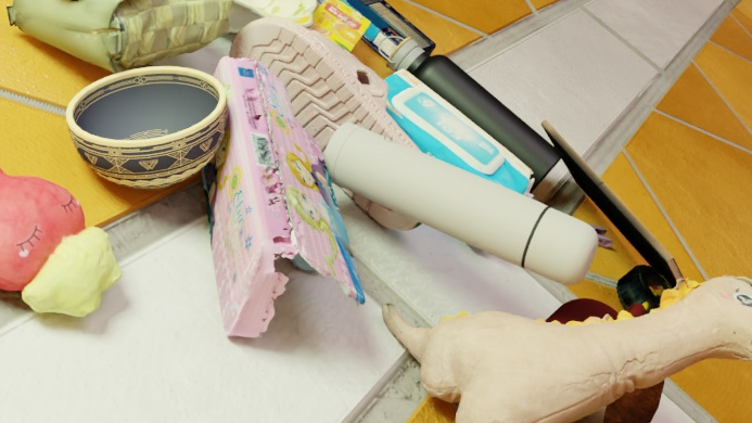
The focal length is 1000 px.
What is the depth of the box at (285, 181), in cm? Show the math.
Edge pixels: (224, 57), (254, 337)
Physical span across the line of sight: about 20.9 cm
Span in the image = sqrt((254 - 224)^2 + (337 - 57)^2) = 282 px
Distance = focal length * physical span / span in the image = 1000 * 20.9 / 282 = 74.1 cm
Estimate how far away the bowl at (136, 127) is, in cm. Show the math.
Edge pixels: (65, 123), (226, 123)
Physical span across the line of sight: about 11.6 cm
Span in the image = 226 - 65 = 161 px
Distance = focal length * physical span / span in the image = 1000 * 11.6 / 161 = 72.0 cm
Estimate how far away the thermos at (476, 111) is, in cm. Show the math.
Edge pixels: (387, 35), (560, 186)
Physical span across the line of sight: about 24.8 cm
Span in the image = sqrt((560 - 387)^2 + (186 - 35)^2) = 230 px
Distance = focal length * physical span / span in the image = 1000 * 24.8 / 230 = 107.8 cm
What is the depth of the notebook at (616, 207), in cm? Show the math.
Edge pixels: (541, 124), (682, 280)
Physical span across the line of sight: about 22.2 cm
Span in the image = sqrt((682 - 541)^2 + (280 - 124)^2) = 210 px
Distance = focal length * physical span / span in the image = 1000 * 22.2 / 210 = 105.7 cm
